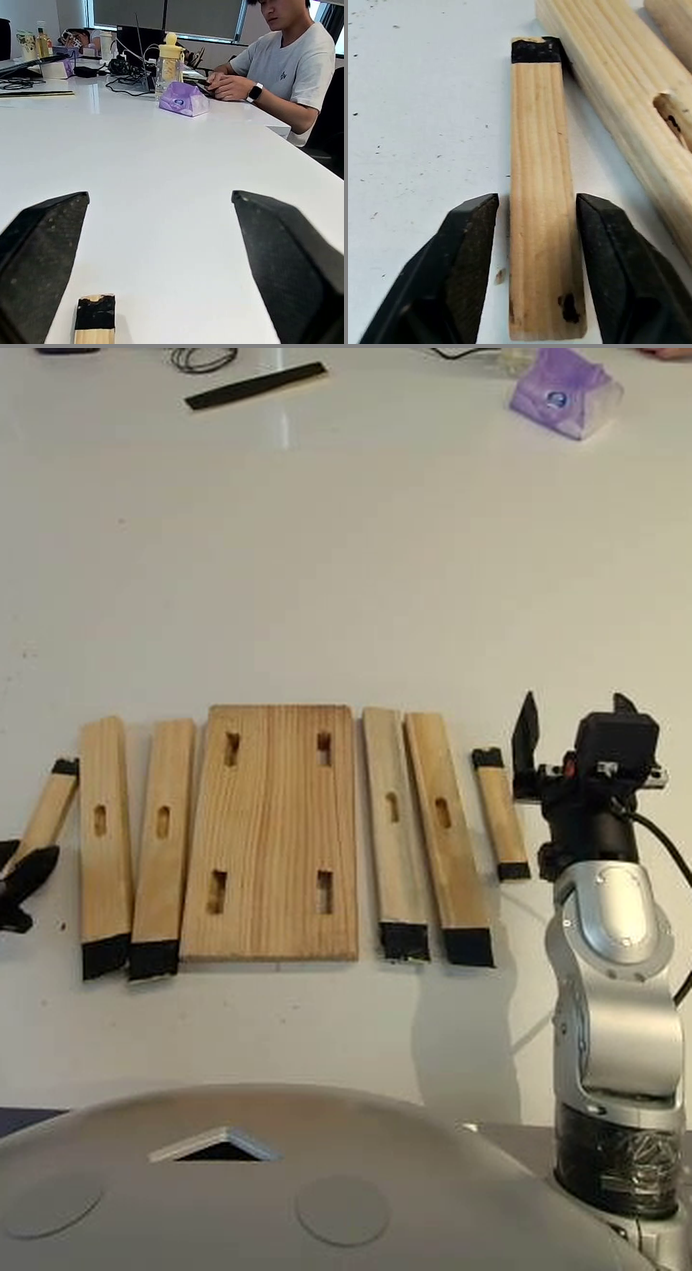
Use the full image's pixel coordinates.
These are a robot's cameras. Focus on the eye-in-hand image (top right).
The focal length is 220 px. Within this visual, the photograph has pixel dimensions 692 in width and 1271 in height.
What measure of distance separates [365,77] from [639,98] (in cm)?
15.6

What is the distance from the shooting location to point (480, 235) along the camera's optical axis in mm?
73

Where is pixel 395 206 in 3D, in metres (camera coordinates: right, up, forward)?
(-0.062, -0.017, 0.110)

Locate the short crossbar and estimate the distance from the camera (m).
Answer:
(541, 129), 0.105 m

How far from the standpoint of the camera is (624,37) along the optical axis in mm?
111

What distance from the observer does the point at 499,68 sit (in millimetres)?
139

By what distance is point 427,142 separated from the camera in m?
0.123

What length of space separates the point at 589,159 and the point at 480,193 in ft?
0.194

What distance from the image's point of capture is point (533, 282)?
80 mm

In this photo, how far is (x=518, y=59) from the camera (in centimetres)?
12.1

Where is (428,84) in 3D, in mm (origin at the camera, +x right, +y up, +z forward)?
(-54, 52, 136)

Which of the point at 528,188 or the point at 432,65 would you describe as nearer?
the point at 528,188

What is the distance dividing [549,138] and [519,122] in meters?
0.017

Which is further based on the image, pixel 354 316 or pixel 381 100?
pixel 381 100

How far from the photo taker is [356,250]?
0.339 feet

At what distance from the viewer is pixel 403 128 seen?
126 mm

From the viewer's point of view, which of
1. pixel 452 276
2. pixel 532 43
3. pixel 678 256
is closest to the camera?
pixel 452 276

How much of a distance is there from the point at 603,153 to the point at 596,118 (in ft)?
0.075
